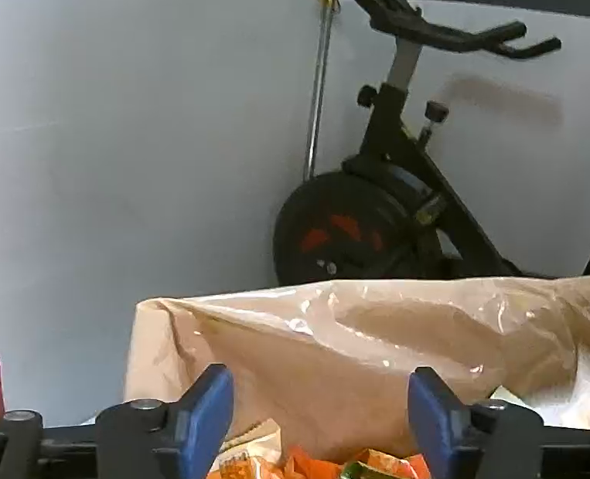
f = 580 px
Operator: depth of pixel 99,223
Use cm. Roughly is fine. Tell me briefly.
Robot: Roughly 113 centimeters from the viewpoint.
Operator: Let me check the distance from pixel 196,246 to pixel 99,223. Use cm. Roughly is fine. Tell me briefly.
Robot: They're about 30 centimeters apart.
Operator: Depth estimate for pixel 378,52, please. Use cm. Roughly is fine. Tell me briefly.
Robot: The camera is 156 centimeters from pixel 378,52.
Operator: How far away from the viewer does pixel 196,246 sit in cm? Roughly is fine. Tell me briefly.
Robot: It's about 138 centimeters away.
